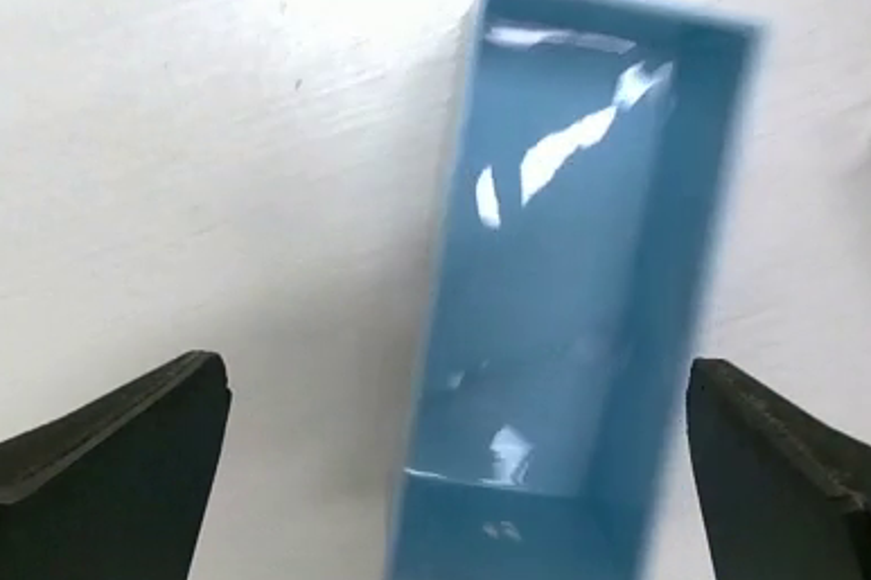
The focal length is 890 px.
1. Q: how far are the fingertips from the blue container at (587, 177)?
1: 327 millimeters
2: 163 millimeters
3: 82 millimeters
2: 163 millimeters
